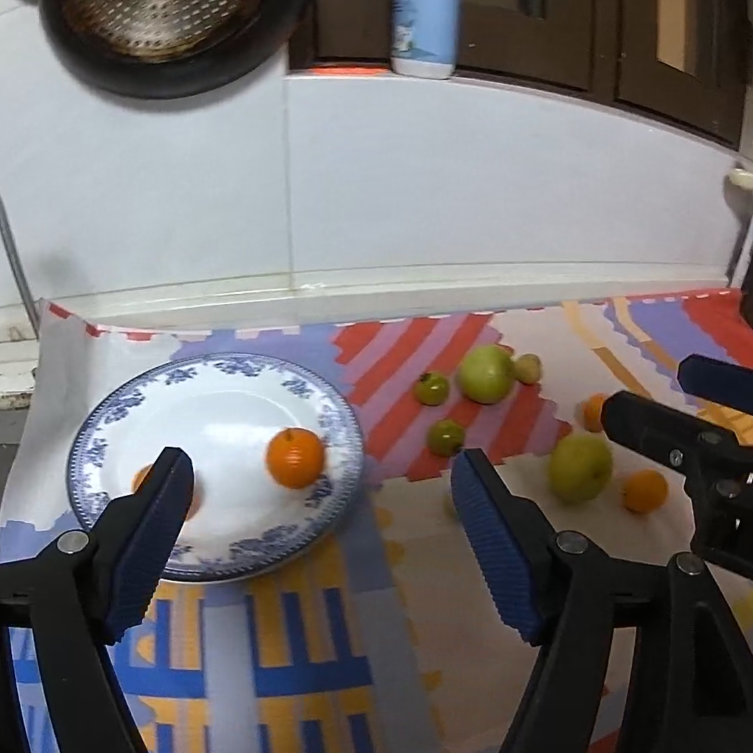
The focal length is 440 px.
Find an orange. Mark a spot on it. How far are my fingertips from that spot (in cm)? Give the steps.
Where the fingertips would meet: at (321, 455), depth ≈ 13.1 cm
Orange: at (297, 449), depth ≈ 27.6 cm
Forward = object depth - fingertip depth = 27.6 - 13.1 = 14.5 cm
Right of the fingertips ≈ -1.5 cm
Down from the fingertips ≈ 3.5 cm
Straight-line distance = √(forward² + right² + down²) = √(14.5² + (-1.5)² + 3.5²) = 15.0 cm
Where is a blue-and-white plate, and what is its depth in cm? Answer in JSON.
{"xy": [220, 408], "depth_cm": 34.9}
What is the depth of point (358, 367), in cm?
40.1
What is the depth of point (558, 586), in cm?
6.3
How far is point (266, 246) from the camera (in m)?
0.405
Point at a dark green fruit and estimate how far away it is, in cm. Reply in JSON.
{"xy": [433, 388], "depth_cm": 34.6}
